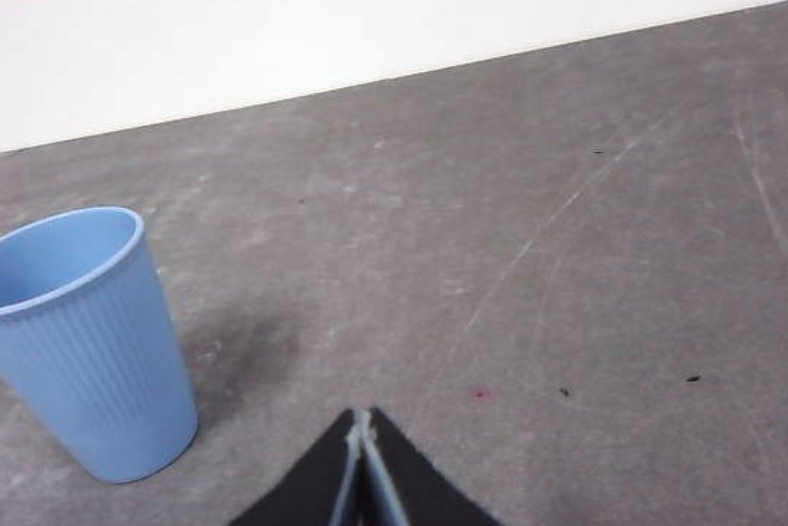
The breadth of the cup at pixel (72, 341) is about 6.9 centimeters.
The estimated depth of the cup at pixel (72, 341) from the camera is 24.6 centimeters.
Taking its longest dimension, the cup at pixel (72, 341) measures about 12.2 centimeters.
